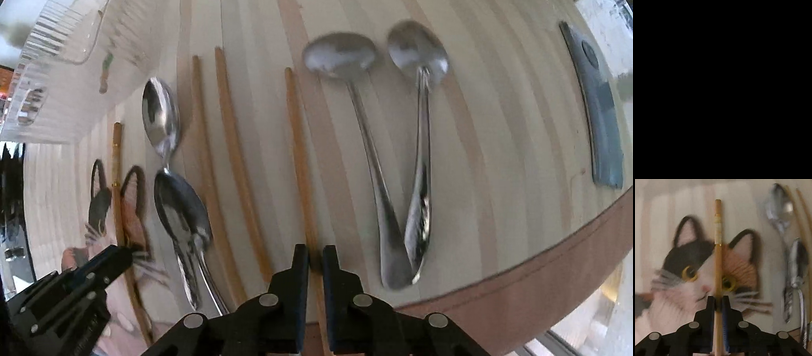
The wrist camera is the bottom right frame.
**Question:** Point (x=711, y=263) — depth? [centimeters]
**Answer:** 13.1 centimeters.

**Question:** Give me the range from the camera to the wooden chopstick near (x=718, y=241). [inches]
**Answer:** 5.2 inches.

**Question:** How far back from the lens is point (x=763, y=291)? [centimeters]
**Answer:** 13.3 centimeters.

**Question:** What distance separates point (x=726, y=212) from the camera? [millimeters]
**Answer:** 134 millimeters.

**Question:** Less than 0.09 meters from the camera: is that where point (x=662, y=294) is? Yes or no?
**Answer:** No.

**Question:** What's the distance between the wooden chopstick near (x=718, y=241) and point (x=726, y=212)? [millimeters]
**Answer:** 36 millimeters.

